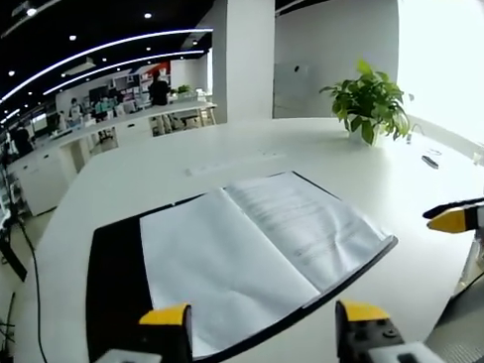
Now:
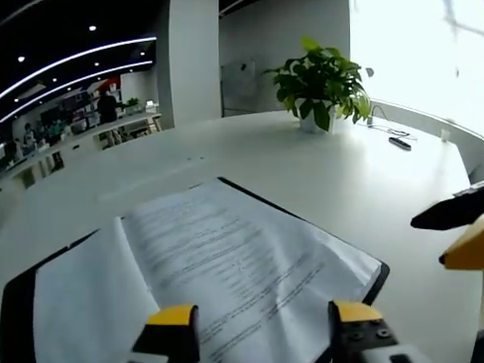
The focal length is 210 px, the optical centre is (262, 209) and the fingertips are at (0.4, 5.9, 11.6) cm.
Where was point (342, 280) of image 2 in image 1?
[369, 237]
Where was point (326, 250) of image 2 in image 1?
[362, 221]
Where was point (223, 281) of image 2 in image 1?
[305, 229]
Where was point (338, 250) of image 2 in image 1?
[369, 222]
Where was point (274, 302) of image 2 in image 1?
[334, 243]
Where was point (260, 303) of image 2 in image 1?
[327, 242]
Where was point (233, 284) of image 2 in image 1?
[311, 231]
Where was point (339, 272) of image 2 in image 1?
[368, 233]
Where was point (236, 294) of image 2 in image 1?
[313, 235]
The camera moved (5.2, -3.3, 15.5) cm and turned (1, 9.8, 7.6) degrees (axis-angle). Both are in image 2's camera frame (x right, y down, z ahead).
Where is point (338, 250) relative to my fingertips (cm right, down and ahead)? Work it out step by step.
Match in image 1: (369, 222)
Lens distortion: too large to triangulate
Depth by eye ≈ 20.2 cm
Right of the camera ≈ 7.8 cm
Down from the camera ≈ 4.2 cm
Offset = (right, down, depth) − fingertips = (7.8, 4.2, 20.2) − (0.4, 5.9, 11.6) = (7.4, -1.7, 8.6) cm
Is that point where the fingertips would close? no
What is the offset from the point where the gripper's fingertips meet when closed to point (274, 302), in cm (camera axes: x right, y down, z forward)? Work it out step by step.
Match in image 1: (334, 243)
Lens distortion: too large to triangulate
Depth by eye ≈ 15.9 cm
Right of the camera ≈ 1.0 cm
Down from the camera ≈ 7.6 cm
Offset = (right, down, depth) − fingertips = (1.0, 7.6, 15.9) − (0.4, 5.9, 11.6) = (0.6, 1.7, 4.3) cm
Is that point where the fingertips would close? no
